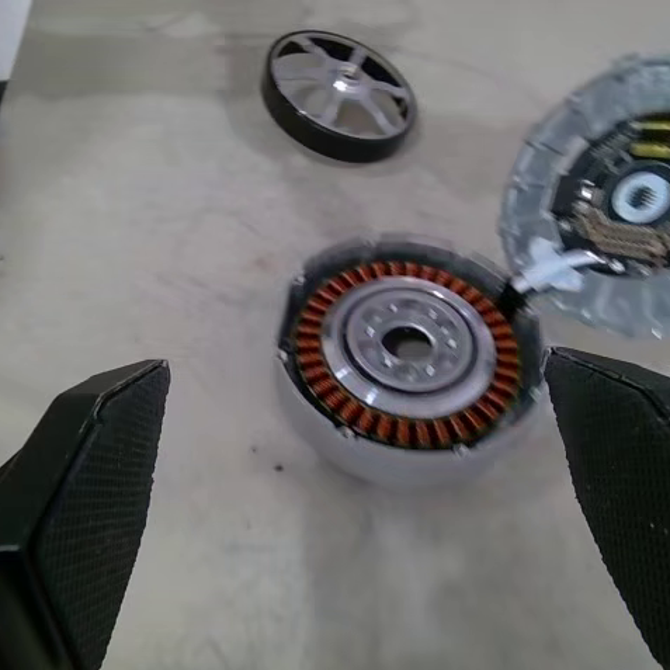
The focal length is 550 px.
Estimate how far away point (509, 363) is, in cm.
19.0
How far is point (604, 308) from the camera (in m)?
0.18
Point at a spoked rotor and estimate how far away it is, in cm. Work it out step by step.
Pixel: (336, 96)
Edges: (267, 55), (404, 138)
Size in the image = √((404 − 267)² + (138 − 55)²) = 160 px
Real size ≈ 8.3 cm
Depth = focal length × real size / size in the image = 550 × 8.3 / 160 = 28.5 cm
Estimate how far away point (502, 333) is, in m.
0.20
